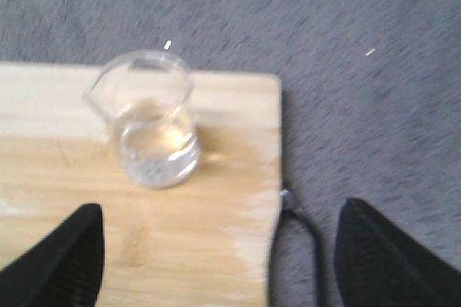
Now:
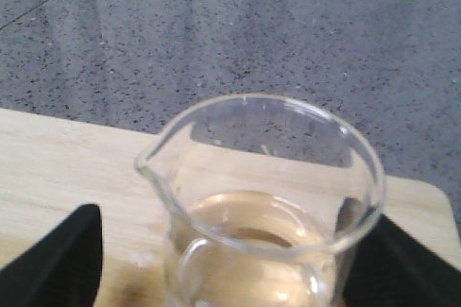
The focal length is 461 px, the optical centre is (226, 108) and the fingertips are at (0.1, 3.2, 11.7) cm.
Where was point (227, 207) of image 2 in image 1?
[134, 109]
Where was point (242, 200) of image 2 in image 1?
[141, 104]
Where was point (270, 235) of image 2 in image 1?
[159, 115]
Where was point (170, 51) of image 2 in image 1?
out of view
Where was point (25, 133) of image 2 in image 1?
[23, 77]
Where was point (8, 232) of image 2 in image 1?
[32, 134]
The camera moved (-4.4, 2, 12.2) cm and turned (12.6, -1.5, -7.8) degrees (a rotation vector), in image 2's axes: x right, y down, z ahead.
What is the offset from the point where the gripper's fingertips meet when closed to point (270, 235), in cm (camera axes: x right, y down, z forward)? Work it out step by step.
Same point in image 1: (159, 115)
Lens distortion: small
Corrected for the turn = (159, 115) rotated by (-12.6, 1.5, 7.8) degrees = (162, 209)
Parallax in x = 162 - 270 = -108 px
Pixels from centre = 162 - 226 = -64 px
Depth = (focal length × move right - pixels from centre × move ahead) / parallax = (461 × (-4.4) - (-64) × 12.2) / (-108) = (-2028.4 - (-780.8)) / (-108) = -1247.6 / (-108) = 11.6 cm
Right of the camera = (x - centre x) × depth / focal length = (270 - 226) × 11.6 / 461 = 1.1 cm
Down from the camera = (y - centre y) × depth / focal length = (235 - 108) × 11.6 / 461 = 3.2 cm
From the fingertips = (right, down, depth) - fingertips = (1.1, 3.2, 11.6) - (0.1, 3.2, 11.7) = (1.0, 0.0, -0.1) cm
Would closing now pinch that exact spot? yes
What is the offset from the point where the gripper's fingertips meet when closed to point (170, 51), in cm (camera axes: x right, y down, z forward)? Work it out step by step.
Same point in image 1: out of view, so can't triangulate
Depth by eye ≈ 29.7 cm
Right of the camera = (x - centre x) × depth / focal length = (170 - 226) × 29.7 / 461 = -3.6 cm
Down from the camera = (y - centre y) × depth / focal length = (51 - 108) × 29.7 / 461 = -3.7 cm
From the fingertips = (right, down, depth) - fingertips = (-3.6, -3.7, 29.7) - (0.1, 3.2, 11.7) = (-3.7, -6.9, 18.0) cm
Would closing now pinch that exact spot? no
